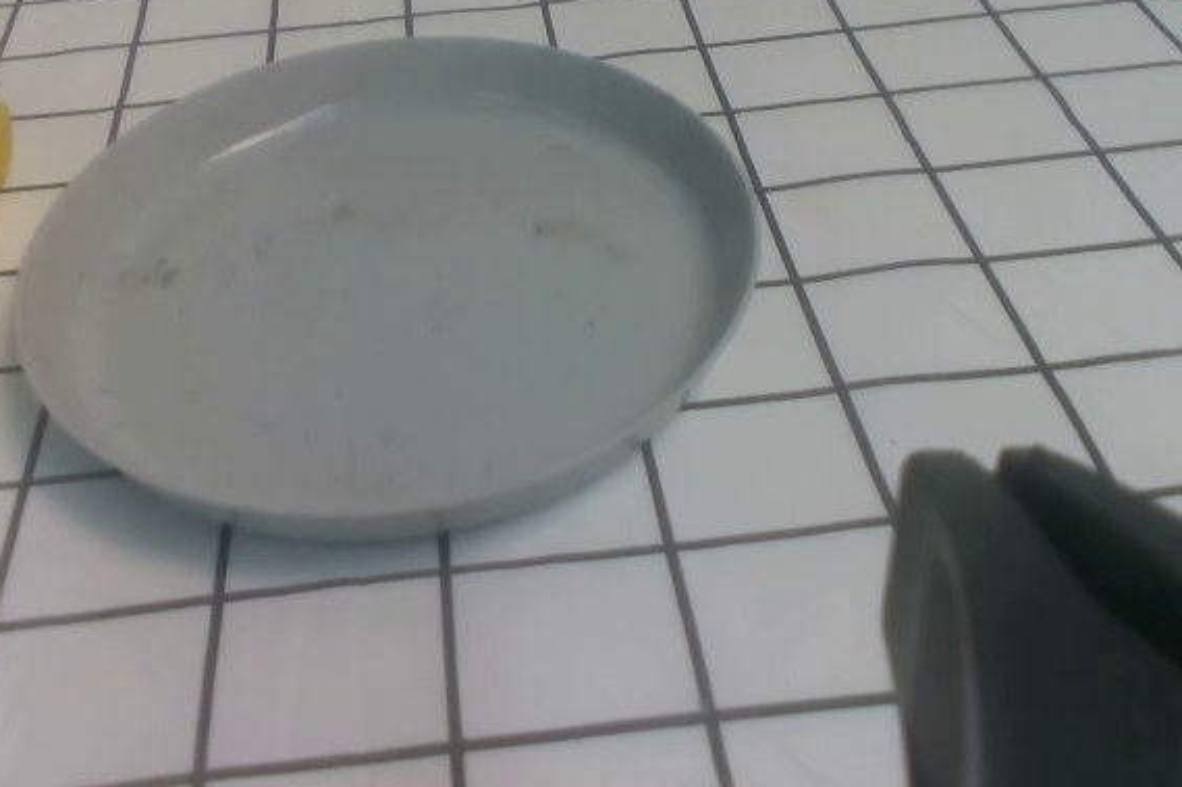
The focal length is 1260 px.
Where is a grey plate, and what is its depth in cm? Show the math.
Location: (381, 289)
Endpoints: (19, 288), (750, 288)
Apparent span = 750 - 19 = 731 px
True span ~ 18.4 cm
Depth = focal length * true span / apparent span = 1260 * 18.4 / 731 = 31.7 cm
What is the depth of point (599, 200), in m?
0.360
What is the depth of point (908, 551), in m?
0.111
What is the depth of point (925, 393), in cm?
30.1
